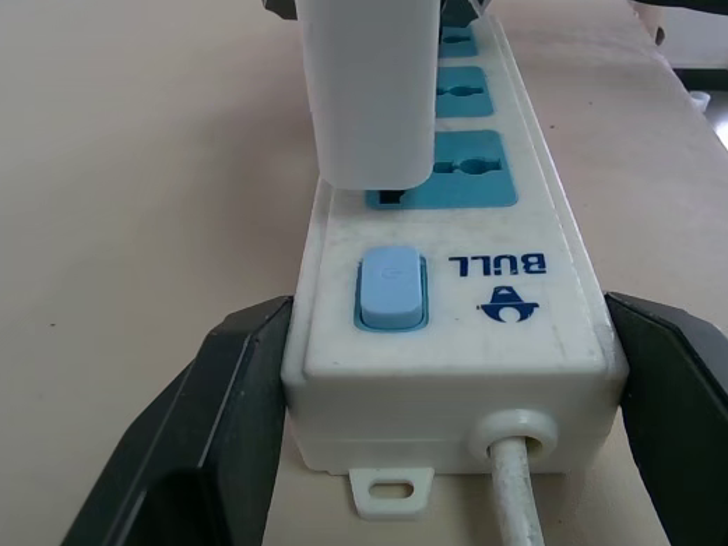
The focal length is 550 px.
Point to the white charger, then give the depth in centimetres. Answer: <366, 59>, 8.7 cm
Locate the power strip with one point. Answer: <454, 353>
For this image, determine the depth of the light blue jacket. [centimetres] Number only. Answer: Not in this picture.
